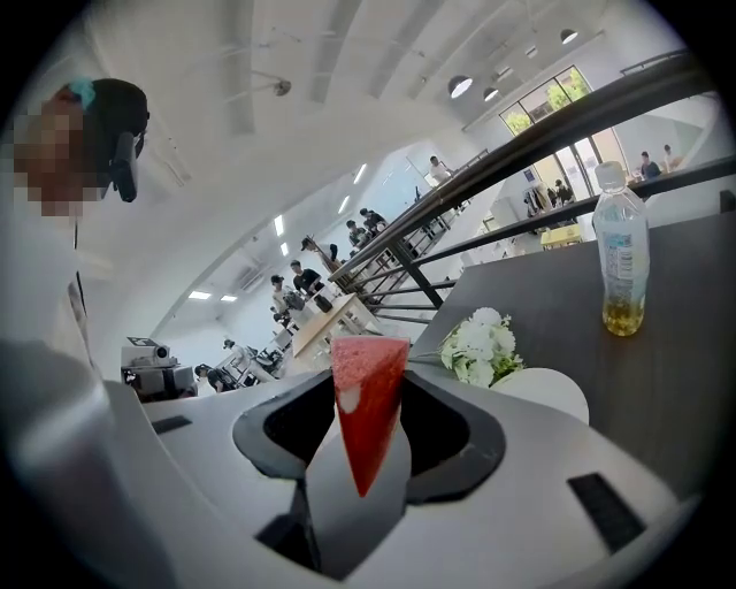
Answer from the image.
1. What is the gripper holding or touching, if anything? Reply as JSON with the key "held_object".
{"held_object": "red wedge-shaped piece that looks like a watermelon slice"}
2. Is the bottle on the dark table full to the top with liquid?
No, only a little yellowish liquid at the bottom.
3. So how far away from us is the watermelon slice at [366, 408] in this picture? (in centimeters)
around 8 centimetres
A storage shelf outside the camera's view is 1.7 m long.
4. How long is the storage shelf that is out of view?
1.7 m
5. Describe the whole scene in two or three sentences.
A fisheye camera looks over a gripper with a red, wedge-shaped piece in its jaws, next to a dark tabletop with a plastic bottle, white flowers and a white round object. Beyond a dark railing is a bright, white-walled room where several people stand or work around tables and equipment. Lights hang from the ceiling and trees show through the tall windows.
